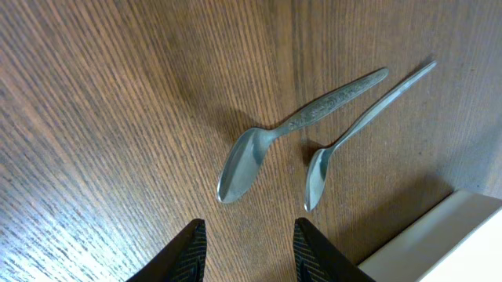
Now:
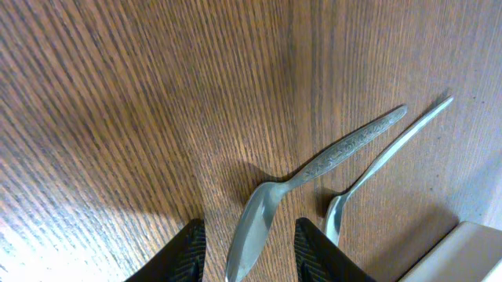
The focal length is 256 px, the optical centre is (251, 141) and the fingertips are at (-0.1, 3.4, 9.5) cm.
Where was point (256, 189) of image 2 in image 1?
[244, 132]
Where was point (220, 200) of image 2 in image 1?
[216, 141]
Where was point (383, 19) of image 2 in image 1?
out of view
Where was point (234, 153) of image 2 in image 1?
[226, 101]
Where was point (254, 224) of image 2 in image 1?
[243, 161]
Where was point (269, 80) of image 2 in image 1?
[254, 38]
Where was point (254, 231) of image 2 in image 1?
[243, 168]
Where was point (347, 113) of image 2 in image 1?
[327, 73]
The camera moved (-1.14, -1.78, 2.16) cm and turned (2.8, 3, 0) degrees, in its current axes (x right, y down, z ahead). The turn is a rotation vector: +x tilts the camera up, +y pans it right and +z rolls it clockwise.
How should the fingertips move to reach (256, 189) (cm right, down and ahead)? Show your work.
Same point in image 1: (244, 132)
Lens distortion: small
Without the rotation = (244, 132) rotated by (-2.8, -3, 0) degrees = (231, 145)
Shift in y = 145 − 189 = -44 px
Pixels from centre = 145 − 141 = 4 px
Depth = (focal length × move down − pixels from centre × move ahead) ÷ shift = (256 × (-1.78) − 4 × 2.16) ÷ (-44) = (-455.68 − 8.64) ÷ (-44) = -464.32 ÷ (-44) = 10.6 cm
Right of the camera = (x − centre x) × depth ÷ focal length = (256 − 251) × 10.6 ÷ 256 = 0.2 cm
Down from the camera = (y − centre y) × depth ÷ focal length = (189 − 141) × 10.6 ÷ 256 = 2.0 cm
From the fingertips = (right, down, depth) − fingertips = (0.2, 2.0, 10.6) − (-0.1, 3.4, 9.5) = (0.3, -1.4, 1.1) cm
Between the fingers? no
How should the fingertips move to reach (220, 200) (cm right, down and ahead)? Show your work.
Same point in image 1: (216, 141)
Lens distortion: small
Without the rotation = (216, 141) rotated by (-2.8, -3, 0) degrees = (202, 154)
Shift in y = 154 − 200 = -46 px
Pixels from centre = 154 − 141 = 13 px
Depth = (focal length × move down − pixels from centre × move ahead) ÷ shift = (256 × (-1.78) − 13 × 2.16) ÷ (-46) = (-455.68 − 28.08) ÷ (-46) = -483.76 ÷ (-46) = 10.5 cm
Right of the camera = (x − centre x) × depth ÷ focal length = (220 − 251) × 10.5 ÷ 256 = -1.3 cm
Down from the camera = (y − centre y) × depth ÷ focal length = (200 − 141) × 10.5 ÷ 256 = 2.4 cm
From the fingertips = (right, down, depth) − fingertips = (-1.3, 2.4, 10.5) − (-0.1, 3.4, 9.5) = (-1.2, -1.0, 1.0) cm
Between the fingers? maybe
